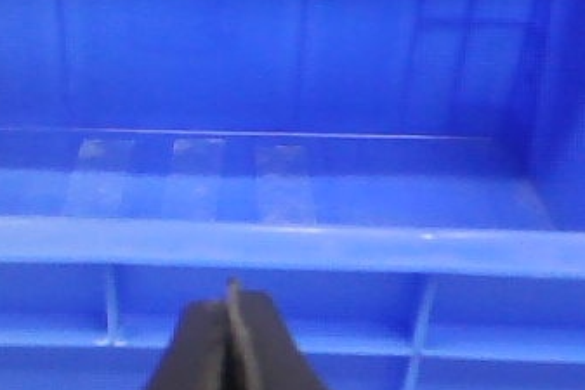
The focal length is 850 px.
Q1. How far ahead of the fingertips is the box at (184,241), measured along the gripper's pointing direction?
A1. 64 millimeters

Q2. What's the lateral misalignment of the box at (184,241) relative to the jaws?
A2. Left by 9 millimeters

